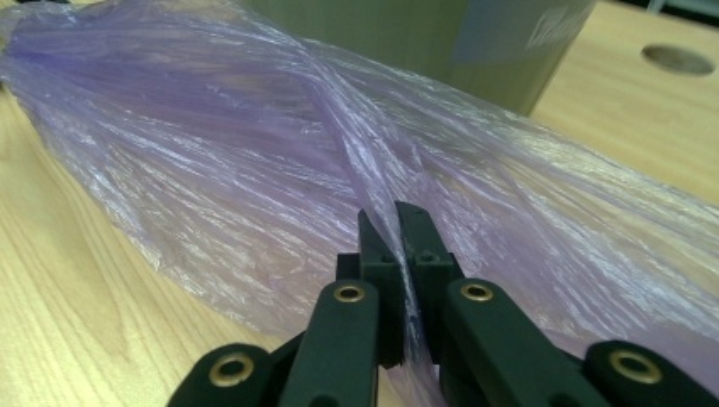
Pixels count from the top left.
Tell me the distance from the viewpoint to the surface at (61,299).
142 mm

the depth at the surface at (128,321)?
137 mm

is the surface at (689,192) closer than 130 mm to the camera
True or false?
false

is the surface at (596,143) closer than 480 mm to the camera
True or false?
true

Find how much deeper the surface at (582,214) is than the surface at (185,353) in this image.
34 mm

